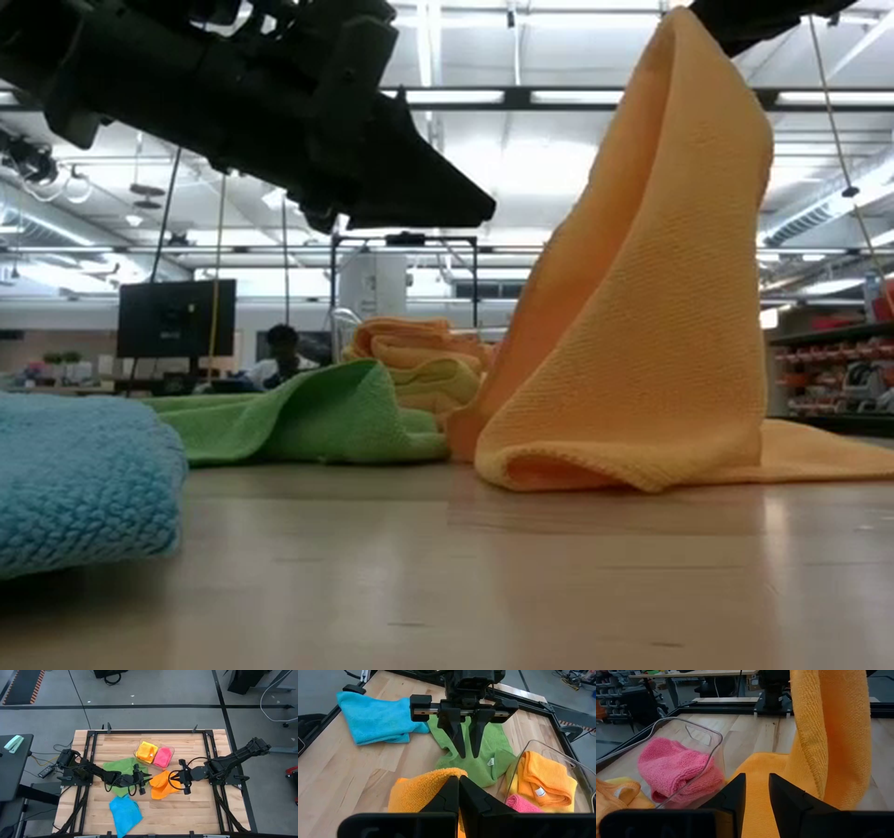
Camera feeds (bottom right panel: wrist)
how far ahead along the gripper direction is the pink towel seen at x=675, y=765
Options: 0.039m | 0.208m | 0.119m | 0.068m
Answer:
0.119m
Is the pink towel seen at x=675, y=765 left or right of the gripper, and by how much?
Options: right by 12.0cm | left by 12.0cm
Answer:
left by 12.0cm
